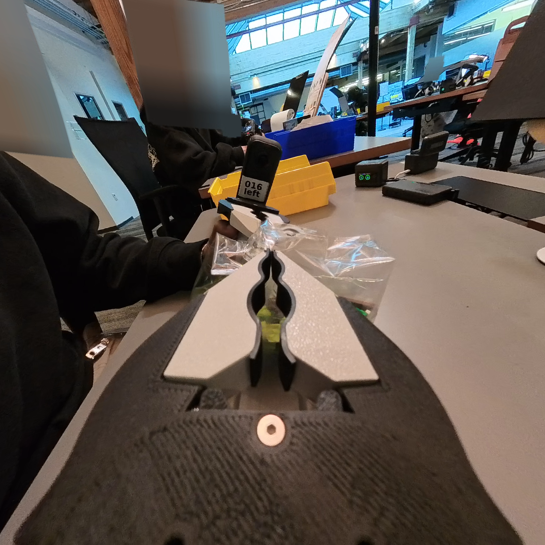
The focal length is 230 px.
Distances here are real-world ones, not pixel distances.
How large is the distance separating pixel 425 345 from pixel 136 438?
23.2 centimetres

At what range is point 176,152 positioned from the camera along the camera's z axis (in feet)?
3.19

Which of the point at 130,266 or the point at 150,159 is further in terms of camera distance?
the point at 150,159

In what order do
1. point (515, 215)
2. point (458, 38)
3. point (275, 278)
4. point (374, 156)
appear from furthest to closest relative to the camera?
point (458, 38) > point (374, 156) > point (515, 215) > point (275, 278)

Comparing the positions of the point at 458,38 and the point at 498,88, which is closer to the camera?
the point at 498,88

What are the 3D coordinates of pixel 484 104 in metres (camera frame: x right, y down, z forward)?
(0.262, -0.207, 0.283)

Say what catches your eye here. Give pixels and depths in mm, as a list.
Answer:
- black box (415,191): 463 mm
- yellow bin (295,186): 532 mm
- table (442,295): 251 mm

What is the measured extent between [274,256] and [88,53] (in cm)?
642.8

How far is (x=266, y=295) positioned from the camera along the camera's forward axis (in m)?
0.15

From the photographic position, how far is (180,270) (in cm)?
35.0

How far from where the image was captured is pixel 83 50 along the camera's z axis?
3.94 meters

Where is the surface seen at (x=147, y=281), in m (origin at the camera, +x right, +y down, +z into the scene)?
(-0.196, 0.014, 0.357)

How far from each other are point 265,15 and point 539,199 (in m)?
7.00

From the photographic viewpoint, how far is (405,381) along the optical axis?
0.06 m

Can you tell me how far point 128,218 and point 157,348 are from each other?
16.151 ft

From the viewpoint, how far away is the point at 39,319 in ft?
0.83

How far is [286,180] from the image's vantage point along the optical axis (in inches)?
20.52

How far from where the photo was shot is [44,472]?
7.33 inches
